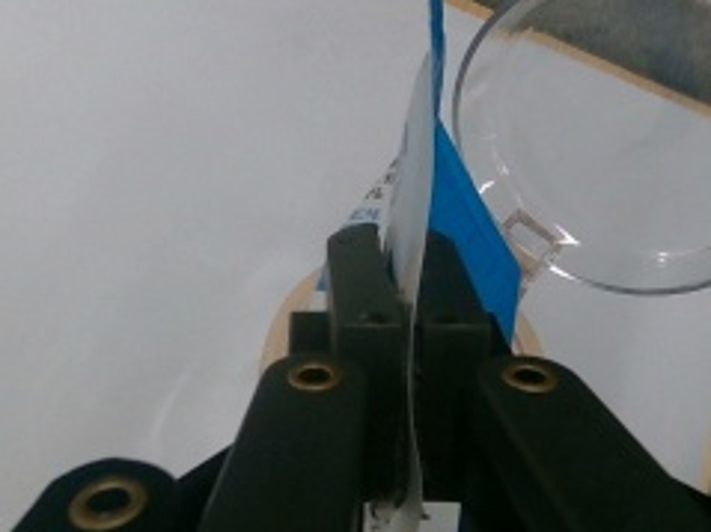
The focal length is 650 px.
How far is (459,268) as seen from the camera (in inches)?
4.08

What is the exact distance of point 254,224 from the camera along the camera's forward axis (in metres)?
0.29

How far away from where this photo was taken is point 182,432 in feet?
0.81

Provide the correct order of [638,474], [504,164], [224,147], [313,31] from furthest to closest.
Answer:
[313,31] > [224,147] > [504,164] > [638,474]

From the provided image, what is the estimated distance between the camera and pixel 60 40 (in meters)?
0.32

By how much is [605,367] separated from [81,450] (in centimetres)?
22.1

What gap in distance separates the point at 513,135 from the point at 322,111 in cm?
16.9

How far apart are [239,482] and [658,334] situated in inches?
11.15

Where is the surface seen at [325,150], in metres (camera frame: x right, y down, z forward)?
(-0.014, -0.055, 0.312)

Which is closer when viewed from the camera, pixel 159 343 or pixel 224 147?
pixel 159 343

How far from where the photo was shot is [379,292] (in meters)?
0.10

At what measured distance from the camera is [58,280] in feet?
0.87

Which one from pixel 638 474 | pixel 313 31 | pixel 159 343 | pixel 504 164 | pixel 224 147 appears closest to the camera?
pixel 638 474

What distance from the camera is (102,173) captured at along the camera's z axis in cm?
28.8

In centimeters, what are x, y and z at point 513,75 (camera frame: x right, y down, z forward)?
(3.8, -4.5, 15.7)

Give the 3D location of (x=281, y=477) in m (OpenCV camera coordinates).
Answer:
(-0.007, 0.020, 0.061)

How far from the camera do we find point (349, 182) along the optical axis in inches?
12.06

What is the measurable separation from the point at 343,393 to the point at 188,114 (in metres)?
0.26

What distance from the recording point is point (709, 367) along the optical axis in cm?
29.7

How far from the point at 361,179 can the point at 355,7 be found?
108mm

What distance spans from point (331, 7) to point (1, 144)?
17.9 cm

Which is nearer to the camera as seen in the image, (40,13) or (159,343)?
(159,343)
